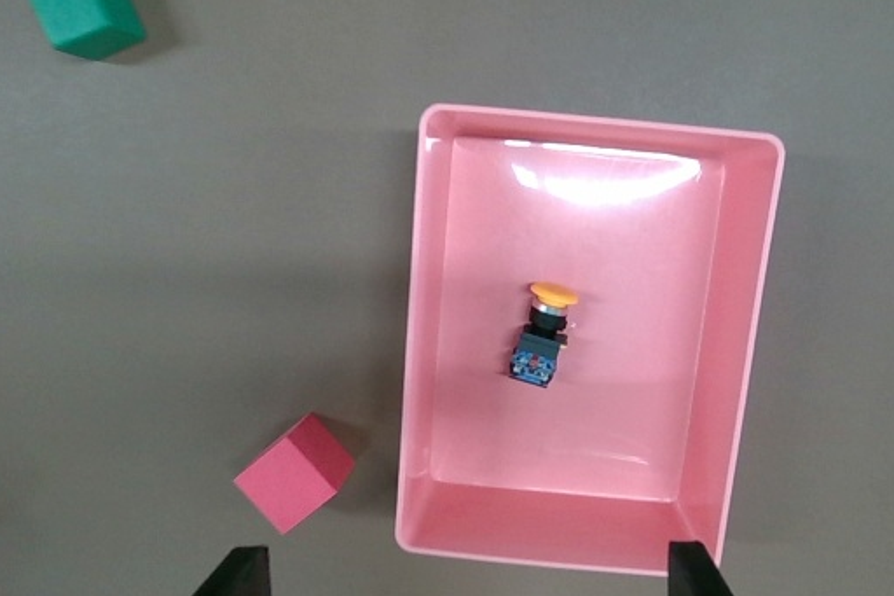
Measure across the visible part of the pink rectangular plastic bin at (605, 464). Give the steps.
True size ≈ 23.9 cm
Opposite edges: (409, 327), (749, 358)
Size in pixels = sqrt((749 - 409)^2 + (358 - 327)^2) = 341 px
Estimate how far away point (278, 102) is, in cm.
53.6
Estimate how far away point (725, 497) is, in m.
0.48
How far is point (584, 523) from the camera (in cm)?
54.5
